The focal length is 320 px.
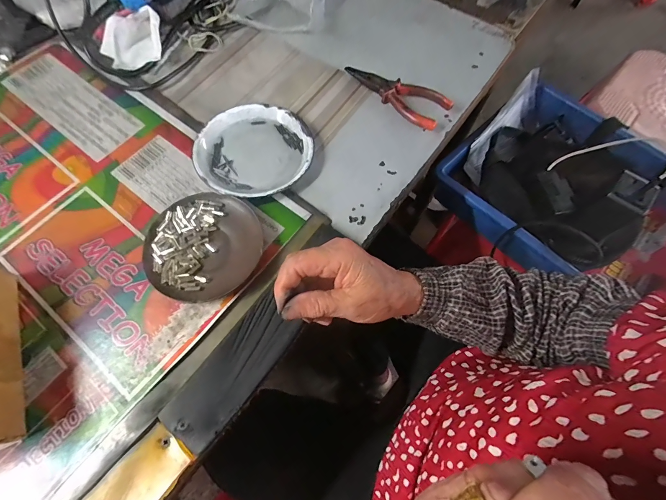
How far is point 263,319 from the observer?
0.965 ft

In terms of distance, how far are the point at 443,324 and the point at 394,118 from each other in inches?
10.30

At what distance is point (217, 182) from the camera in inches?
13.72

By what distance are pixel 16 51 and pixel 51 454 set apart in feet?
1.688

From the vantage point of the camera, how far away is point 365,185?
1.212 ft

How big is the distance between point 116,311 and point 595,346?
17.29 inches

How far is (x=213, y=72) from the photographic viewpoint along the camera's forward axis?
439 millimetres

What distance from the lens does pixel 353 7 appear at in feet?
1.575

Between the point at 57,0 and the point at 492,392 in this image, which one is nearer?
the point at 492,392

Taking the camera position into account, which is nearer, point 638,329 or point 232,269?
point 638,329

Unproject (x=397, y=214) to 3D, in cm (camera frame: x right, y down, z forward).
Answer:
(22.3, -12.2, 108.8)

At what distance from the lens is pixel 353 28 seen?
0.490m

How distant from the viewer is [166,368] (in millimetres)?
281

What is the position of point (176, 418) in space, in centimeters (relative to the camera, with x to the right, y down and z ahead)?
(-13.0, 13.9, 26.1)

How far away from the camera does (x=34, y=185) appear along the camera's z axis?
35.8cm

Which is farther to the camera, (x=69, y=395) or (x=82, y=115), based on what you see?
(x=82, y=115)

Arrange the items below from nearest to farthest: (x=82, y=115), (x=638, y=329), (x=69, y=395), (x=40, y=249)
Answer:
(x=638, y=329), (x=69, y=395), (x=40, y=249), (x=82, y=115)

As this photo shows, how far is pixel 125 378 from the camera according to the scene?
0.279 metres

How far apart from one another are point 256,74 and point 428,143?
9.88 inches

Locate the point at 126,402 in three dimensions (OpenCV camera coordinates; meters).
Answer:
(-0.177, 0.131, 0.271)

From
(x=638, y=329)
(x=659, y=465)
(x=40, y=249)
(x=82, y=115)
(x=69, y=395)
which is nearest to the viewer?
(x=659, y=465)

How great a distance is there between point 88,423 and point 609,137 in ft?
2.584

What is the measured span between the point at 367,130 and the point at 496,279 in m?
0.229
